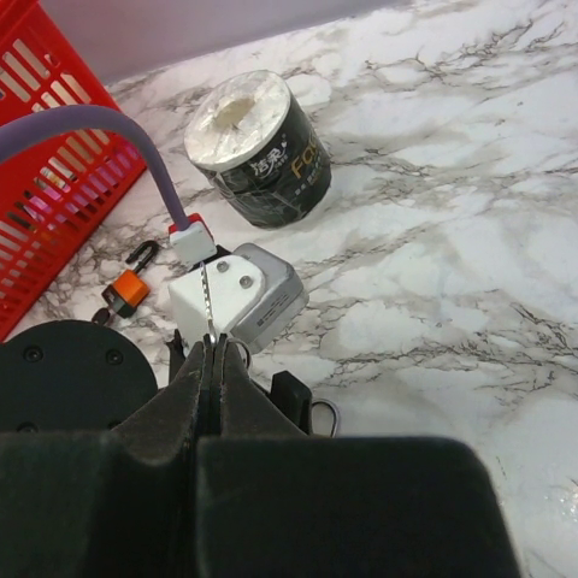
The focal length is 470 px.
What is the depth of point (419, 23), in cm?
47.7
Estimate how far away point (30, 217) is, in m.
0.545
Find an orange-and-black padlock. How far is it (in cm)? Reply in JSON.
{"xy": [125, 294], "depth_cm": 49.7}
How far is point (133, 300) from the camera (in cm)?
49.6
